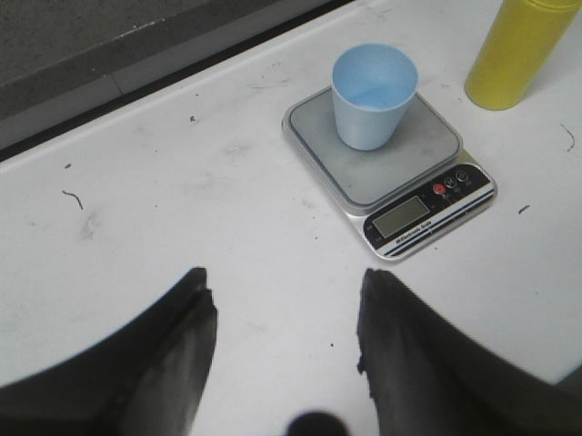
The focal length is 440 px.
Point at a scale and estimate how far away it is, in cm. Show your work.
Location: (406, 191)
Edge pixels: (334, 197), (441, 118)
Size in the image = √((441 - 334)² + (197 - 118)²) = 133 px
Actual size ≈ 14.2 cm
Distance from the camera = focal length · actual size / size in the image = 440 · 14.2 / 133 = 47.0 cm
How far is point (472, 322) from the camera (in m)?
0.406
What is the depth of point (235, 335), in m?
0.409
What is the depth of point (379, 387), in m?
0.105
